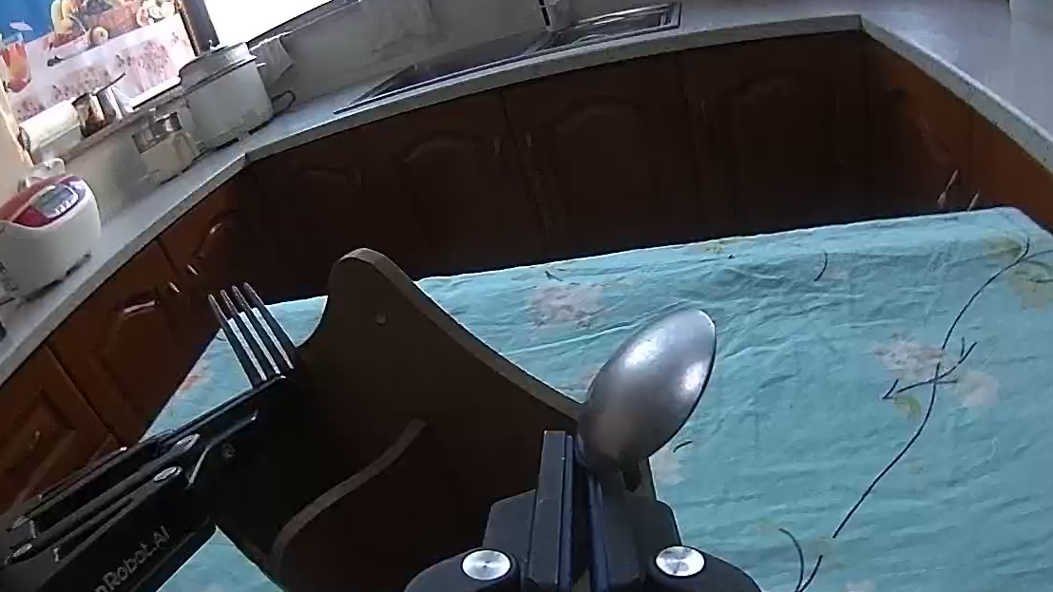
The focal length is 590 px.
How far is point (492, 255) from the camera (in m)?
1.338
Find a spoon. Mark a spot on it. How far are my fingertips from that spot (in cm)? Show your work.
Where the fingertips would meet: pixel (574, 458), depth ≈ 12.9 cm
Spoon: pixel (643, 392), depth ≈ 10.9 cm
Ahead = object depth - fingertip depth = 10.9 - 12.9 = -2.0 cm
Right of the fingertips ≈ 1.3 cm
Down from the fingertips ≈ -1.9 cm
Straight-line distance = √(ahead² + right² + down²) = √((-2.0)² + 1.3² + (-1.9)²) = 3.0 cm
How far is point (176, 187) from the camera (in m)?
1.269
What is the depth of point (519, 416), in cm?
13.9
